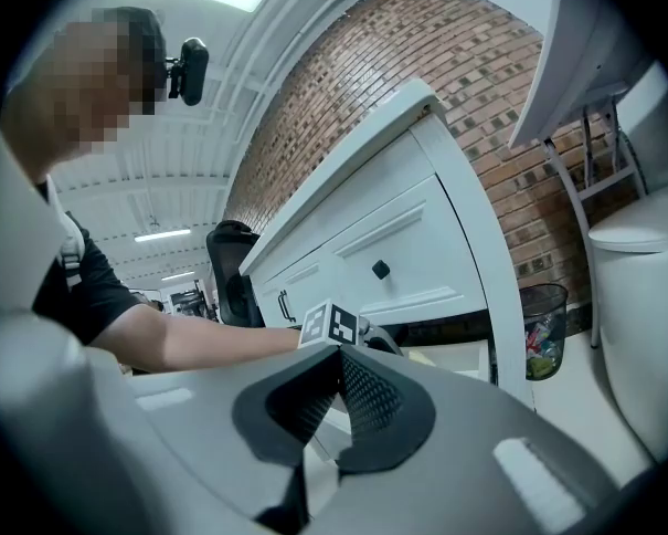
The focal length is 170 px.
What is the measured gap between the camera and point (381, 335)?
0.296 meters

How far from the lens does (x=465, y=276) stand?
0.212 m

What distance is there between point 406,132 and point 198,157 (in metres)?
3.247

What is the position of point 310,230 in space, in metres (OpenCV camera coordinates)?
(-0.063, -0.099, 0.440)

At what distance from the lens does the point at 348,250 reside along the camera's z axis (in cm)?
35.9

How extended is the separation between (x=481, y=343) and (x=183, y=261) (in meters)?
5.508

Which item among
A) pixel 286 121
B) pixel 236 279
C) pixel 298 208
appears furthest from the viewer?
pixel 286 121

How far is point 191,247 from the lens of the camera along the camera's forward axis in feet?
12.080

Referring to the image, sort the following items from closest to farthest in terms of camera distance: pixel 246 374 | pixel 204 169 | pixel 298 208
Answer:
pixel 246 374 < pixel 298 208 < pixel 204 169

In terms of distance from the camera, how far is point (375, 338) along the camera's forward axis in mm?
287

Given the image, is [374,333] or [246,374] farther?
[374,333]

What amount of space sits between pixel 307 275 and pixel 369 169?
0.327m

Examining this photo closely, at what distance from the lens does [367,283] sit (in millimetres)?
345

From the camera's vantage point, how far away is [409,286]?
281 millimetres

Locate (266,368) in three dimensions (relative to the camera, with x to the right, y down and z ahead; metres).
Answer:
(-0.030, 0.045, 0.066)

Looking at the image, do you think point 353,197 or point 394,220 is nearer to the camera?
point 394,220

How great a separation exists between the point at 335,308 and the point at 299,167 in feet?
4.025

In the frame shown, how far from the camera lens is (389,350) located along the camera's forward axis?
0.285m

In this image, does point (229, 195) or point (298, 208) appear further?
point (229, 195)

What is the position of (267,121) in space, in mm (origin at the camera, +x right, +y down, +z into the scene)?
(-703, -1521, 1338)

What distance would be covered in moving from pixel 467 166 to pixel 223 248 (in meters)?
1.164

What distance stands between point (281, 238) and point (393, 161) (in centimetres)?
40.8

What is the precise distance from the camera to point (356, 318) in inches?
10.12
